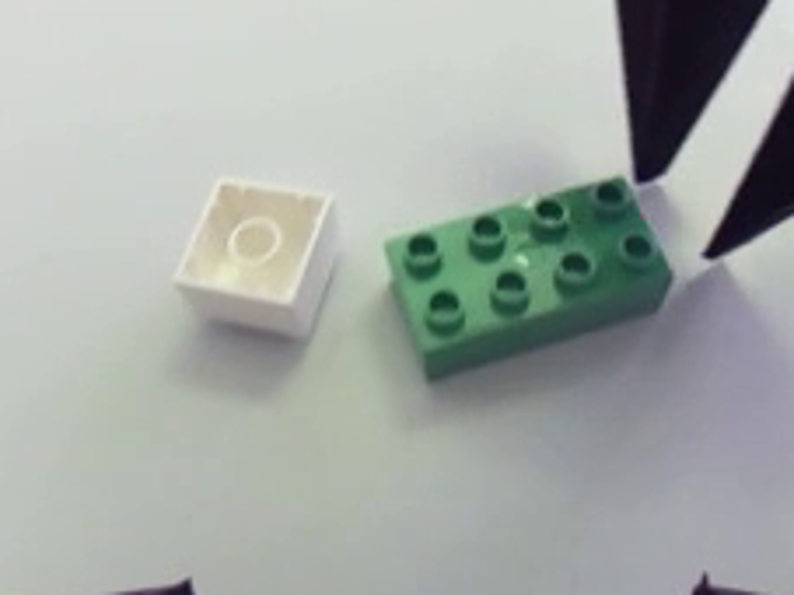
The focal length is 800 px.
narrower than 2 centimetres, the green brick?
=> no
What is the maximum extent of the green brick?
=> It's 6.2 centimetres long.
